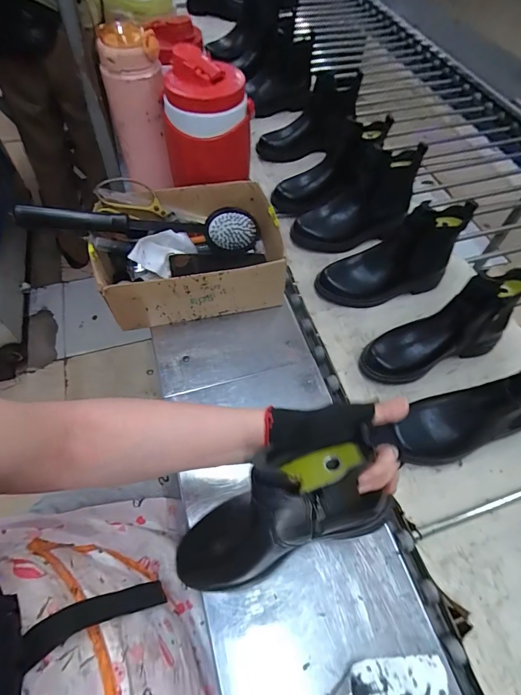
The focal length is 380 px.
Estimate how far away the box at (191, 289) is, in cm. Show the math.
Edges: (92, 271), (282, 239)
Physical span: about 31.5 cm
Span in pixels = sqrt((282 - 92)^2 + (271 - 239)^2) = 193 px
Depth = focal length * physical span / span in pixels = 380 * 31.5 / 193 = 62.0 cm
